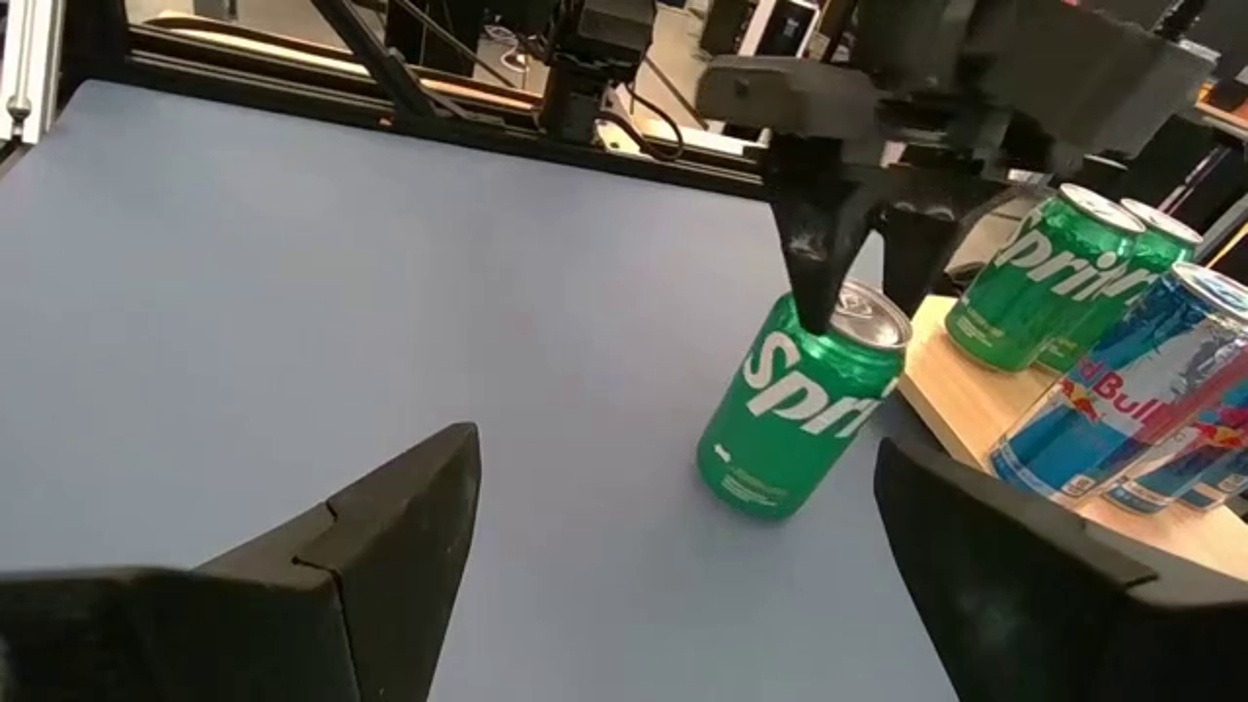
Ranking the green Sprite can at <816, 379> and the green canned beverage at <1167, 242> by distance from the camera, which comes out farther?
green canned beverage

